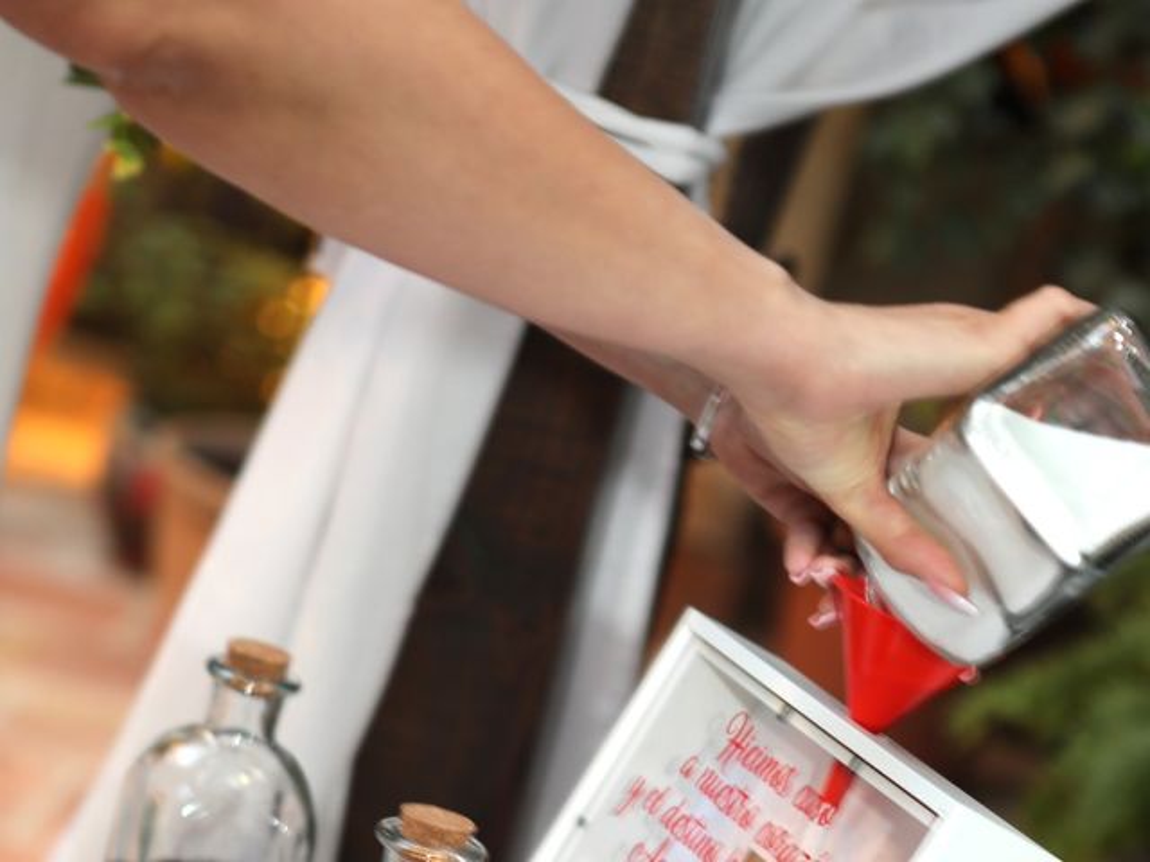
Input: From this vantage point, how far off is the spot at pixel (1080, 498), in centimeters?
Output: Approx. 111.5 cm
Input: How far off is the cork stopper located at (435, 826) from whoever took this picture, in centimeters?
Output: Approx. 116.6 cm
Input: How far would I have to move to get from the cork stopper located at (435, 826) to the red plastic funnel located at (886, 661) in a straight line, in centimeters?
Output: Approx. 19.0 cm
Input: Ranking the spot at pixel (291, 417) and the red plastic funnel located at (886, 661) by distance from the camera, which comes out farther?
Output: The spot at pixel (291, 417)
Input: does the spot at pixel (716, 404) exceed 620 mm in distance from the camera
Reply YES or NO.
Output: YES
